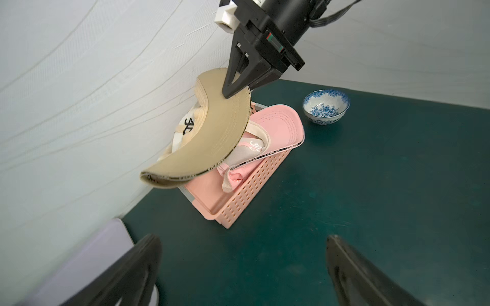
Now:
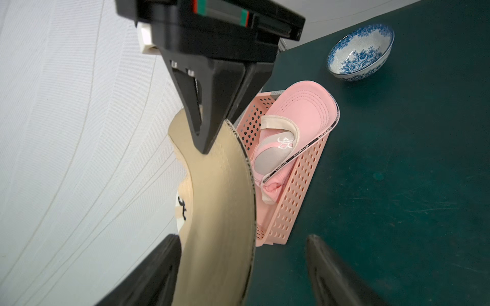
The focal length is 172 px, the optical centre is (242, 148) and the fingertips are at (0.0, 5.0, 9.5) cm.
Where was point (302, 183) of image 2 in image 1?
[258, 183]
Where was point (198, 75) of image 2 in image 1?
[250, 58]
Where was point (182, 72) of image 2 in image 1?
[241, 51]
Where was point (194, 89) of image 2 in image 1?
[238, 61]
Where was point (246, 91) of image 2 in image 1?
[265, 78]
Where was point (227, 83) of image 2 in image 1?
[260, 69]
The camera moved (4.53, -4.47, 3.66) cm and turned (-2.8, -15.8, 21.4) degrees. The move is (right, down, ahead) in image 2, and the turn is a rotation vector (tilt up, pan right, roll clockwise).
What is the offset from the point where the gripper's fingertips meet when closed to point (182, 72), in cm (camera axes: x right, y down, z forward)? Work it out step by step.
In image 1: (241, 51)
Lens distortion: small
Corrected for the turn = (241, 51) rotated by (2.8, 15.8, -21.4) degrees = (250, 37)
Parallax in x = 250 - 182 = 68 px
Pixels from centre = 250 - 242 = 8 px
Depth = (focal length * move right - pixels from centre * move ahead) / parallax = (172 * 4.53 - 8 * 3.66) / 68 = (779.16 - 29.28) / 68 = 749.88 / 68 = 11.0 cm
Right of the camera ~ -3.8 cm
Down from the camera ~ -4.5 cm
From the fingertips = (right, down, depth) - fingertips = (-3.8, -4.5, 11.0) - (0.0, 5.0, 9.5) = (-3.8, -9.5, 1.5) cm
Is that point where the fingertips would close? no
